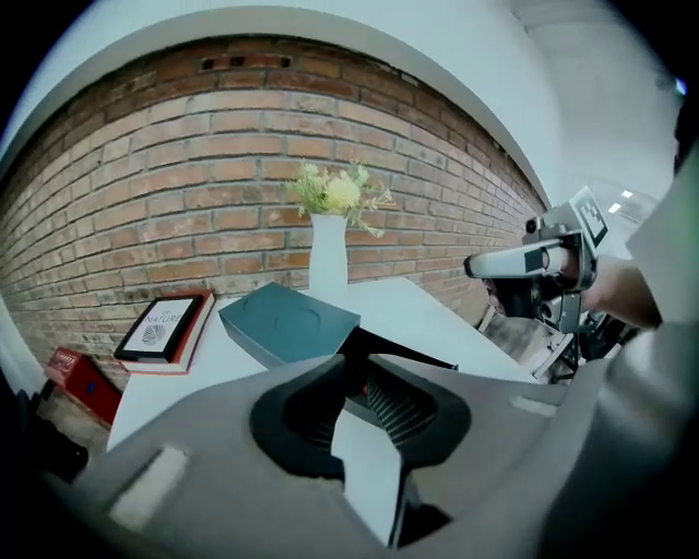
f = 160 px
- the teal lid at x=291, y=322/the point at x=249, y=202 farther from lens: The point at x=249, y=202.
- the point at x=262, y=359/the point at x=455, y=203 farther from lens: The point at x=455, y=203.
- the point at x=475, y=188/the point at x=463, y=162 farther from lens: The point at x=475, y=188.
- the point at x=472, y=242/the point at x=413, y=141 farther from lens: The point at x=472, y=242.
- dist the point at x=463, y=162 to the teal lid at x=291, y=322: 84 centimetres.
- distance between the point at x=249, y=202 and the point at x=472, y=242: 100 centimetres.
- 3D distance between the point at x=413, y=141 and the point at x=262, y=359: 70 centimetres.
